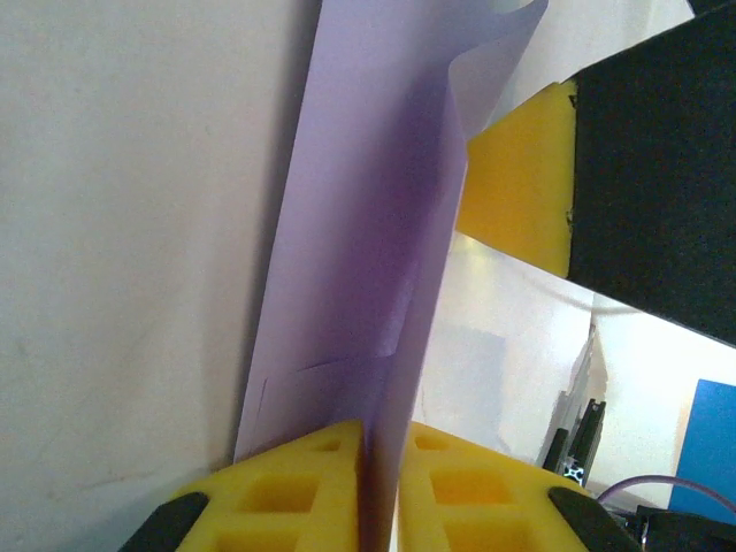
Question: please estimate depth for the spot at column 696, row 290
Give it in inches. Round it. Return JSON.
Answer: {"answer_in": 3}

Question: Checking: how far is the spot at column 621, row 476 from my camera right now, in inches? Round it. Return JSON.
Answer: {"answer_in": 26}

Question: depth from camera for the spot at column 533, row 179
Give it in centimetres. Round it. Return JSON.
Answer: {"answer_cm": 8}

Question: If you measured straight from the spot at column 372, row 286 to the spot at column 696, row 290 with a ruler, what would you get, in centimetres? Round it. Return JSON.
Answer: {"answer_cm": 6}

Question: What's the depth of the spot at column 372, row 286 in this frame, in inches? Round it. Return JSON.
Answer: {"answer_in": 4}

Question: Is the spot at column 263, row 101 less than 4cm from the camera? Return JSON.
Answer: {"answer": false}

